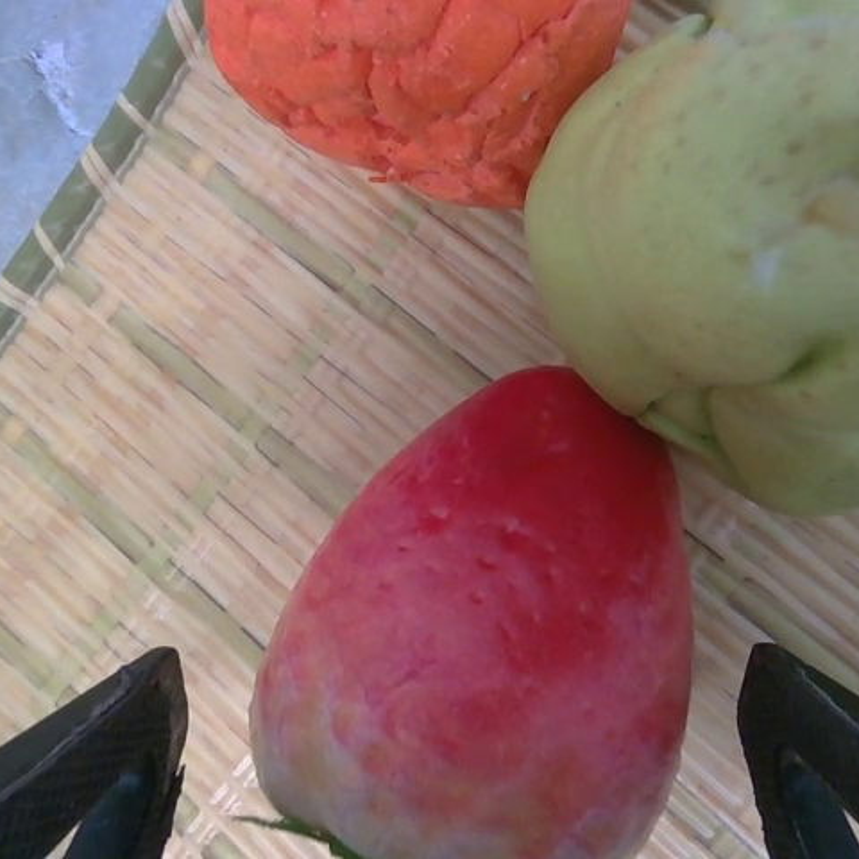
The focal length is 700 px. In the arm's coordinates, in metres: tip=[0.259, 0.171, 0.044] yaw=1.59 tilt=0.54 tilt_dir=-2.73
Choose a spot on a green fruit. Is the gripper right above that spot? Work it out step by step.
Green fruit: pixel (784, 269)
Spot straight below the gripper: (465, 686)
Offset right in the picture ≈ 0.036 m
Offset up in the picture ≈ 0.047 m
Picture right, in the arm's axes = (cos(yaw), sin(yaw)) = (cos(1.59), sin(1.59)) = (-0.019, 1.000)
Picture up, in the arm's axes = (-sin(yaw), cos(yaw)) = (-1.000, -0.019)
Move = offset right × picture right + offset up × picture up = 0.036 × (-0.019, 1.000) + 0.047 × (-1.000, -0.019) = (-0.048, 0.035) m
Goal = tip + move = (0.259, 0.171) + (-0.048, 0.035) = (0.211, 0.206) m
Distance to move = √((-0.048)² + 0.035²) = 0.059 m
Lined up (within 0.02 m)? 0.059 ≥ 0.02, so no
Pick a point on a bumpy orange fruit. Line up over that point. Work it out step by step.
Bumpy orange fruit: pixel (410, 81)
Spot straight below the gripper: (465, 686)
Offset right in the picture ≈ -0.003 m
Offset up in the picture ≈ 0.076 m
Picture right, in the arm's axes = (cos(yaw), sin(yaw)) = (cos(1.59), sin(1.59)) = (-0.019, 1.000)
Picture up, in the arm's axes = (-sin(yaw), cos(yaw)) = (-1.000, -0.019)
Move = offset right × picture right + offset up × picture up = -0.003 × (-0.019, 1.000) + 0.076 × (-1.000, -0.019) = (-0.076, -0.004) m
Goal = tip + move = (0.259, 0.171) + (-0.076, -0.004) = (0.183, 0.167) m
Distance to move = √((-0.076)² + (-0.004)²) = 0.076 m
Lined up already (within 0.02 m)? 0.076 ≥ 0.02, so no
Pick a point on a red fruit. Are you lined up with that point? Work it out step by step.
Red fruit: pixel (480, 627)
Spot straight below the gripper: (465, 686)
Offset right in the picture ≈ 0.005 m
Offset up in the picture ≈ 0.011 m
Picture right, in the arm's axes = (cos(yaw), sin(yaw)) = (cos(1.59), sin(1.59)) = (-0.019, 1.000)
Picture up, in the arm's axes = (-sin(yaw), cos(yaw)) = (-1.000, -0.019)
Move = offset right × picture right + offset up × picture up = 0.005 × (-0.019, 1.000) + 0.011 × (-1.000, -0.019) = (-0.011, 0.005) m
Goal = tip + move = (0.259, 0.171) + (-0.011, 0.005) = (0.248, 0.176) m
Distance to move = √((-0.011)² + 0.005²) = 0.012 m
Lined up (within 0.02 m)? 0.012 < 0.02, so yes
